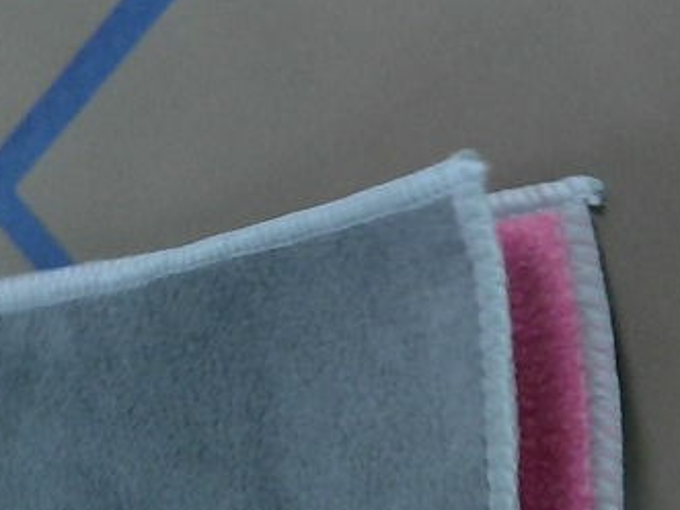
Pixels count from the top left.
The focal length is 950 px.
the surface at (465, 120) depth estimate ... 19.8 centimeters.
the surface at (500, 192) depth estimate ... 19.5 centimeters.
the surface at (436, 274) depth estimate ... 19.0 centimeters.
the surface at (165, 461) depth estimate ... 21.0 centimeters.
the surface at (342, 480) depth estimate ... 19.1 centimeters.
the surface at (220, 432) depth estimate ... 20.4 centimeters.
